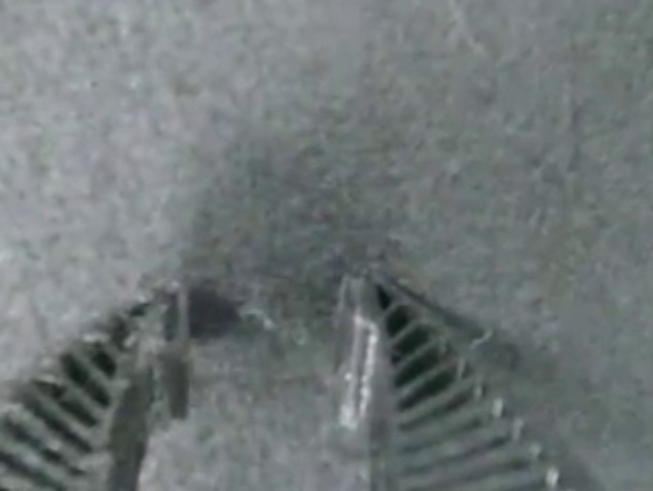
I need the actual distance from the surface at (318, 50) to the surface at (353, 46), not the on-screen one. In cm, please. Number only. 0.5
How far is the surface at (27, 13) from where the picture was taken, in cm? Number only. 12.5
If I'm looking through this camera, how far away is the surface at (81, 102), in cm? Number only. 12.9
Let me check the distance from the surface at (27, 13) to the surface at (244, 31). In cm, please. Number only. 3.0
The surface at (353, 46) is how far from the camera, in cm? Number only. 12.7
